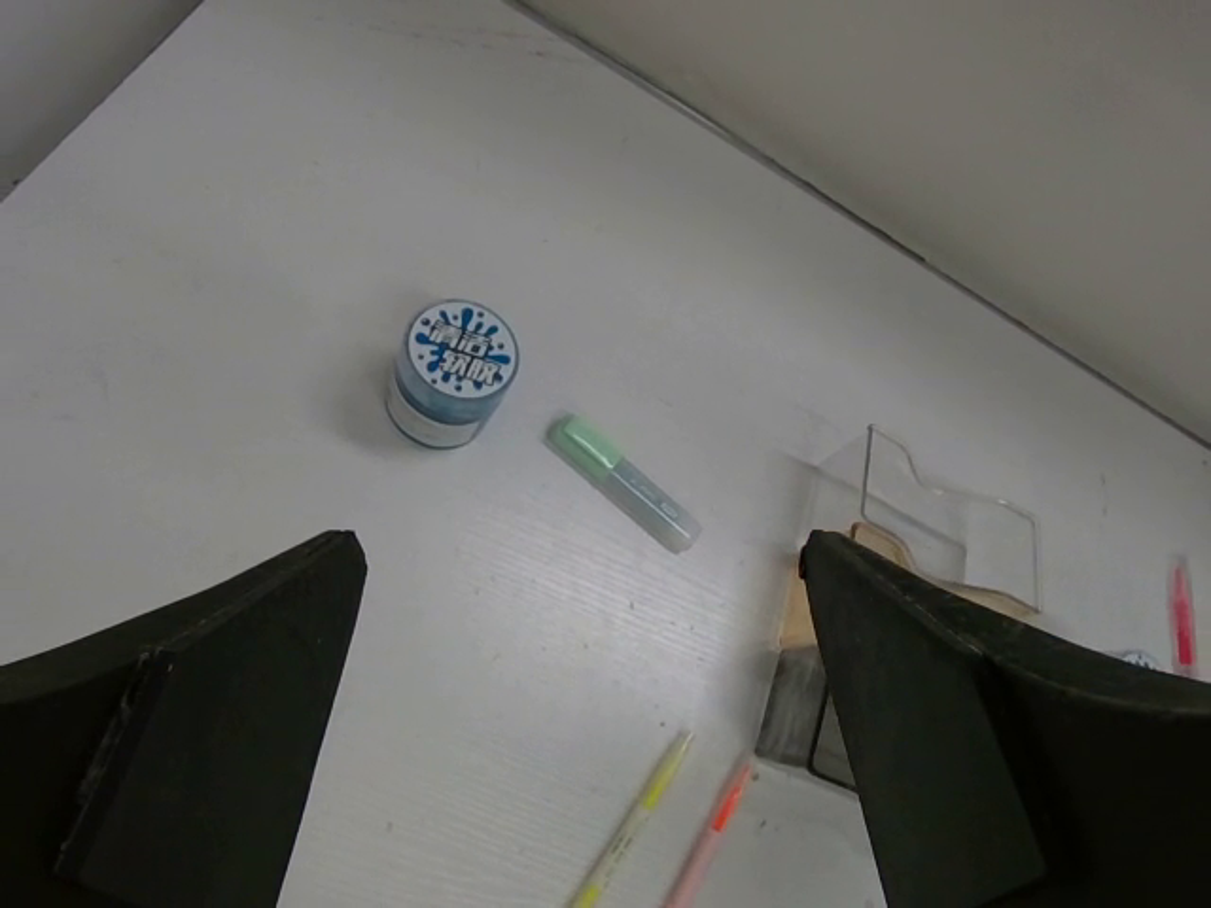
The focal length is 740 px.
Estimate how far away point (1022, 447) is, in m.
0.663
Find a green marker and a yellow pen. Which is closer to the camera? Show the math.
Green marker: at (587, 449), depth ≈ 47.3 cm
Yellow pen: at (646, 804), depth ≈ 42.5 cm
Compare the depths: 42.5 < 47.3
Closer: yellow pen
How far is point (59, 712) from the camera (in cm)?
6.8
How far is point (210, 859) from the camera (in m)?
0.094
